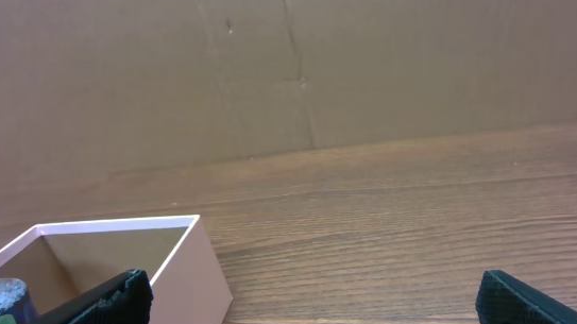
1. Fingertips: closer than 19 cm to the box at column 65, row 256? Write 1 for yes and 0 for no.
0
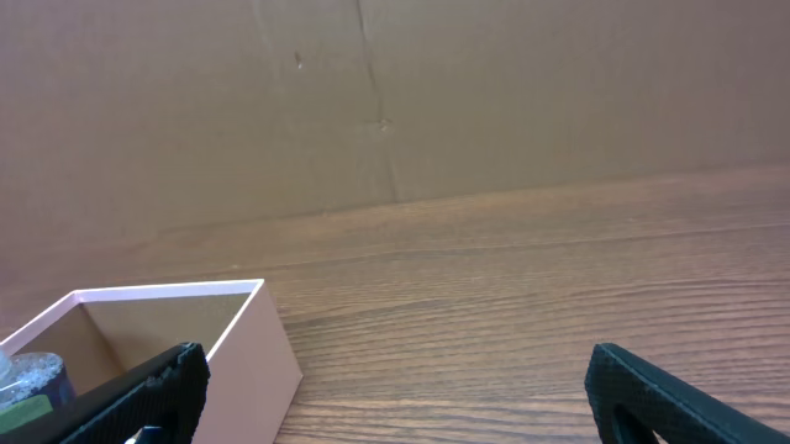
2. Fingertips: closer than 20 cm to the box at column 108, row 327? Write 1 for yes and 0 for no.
0
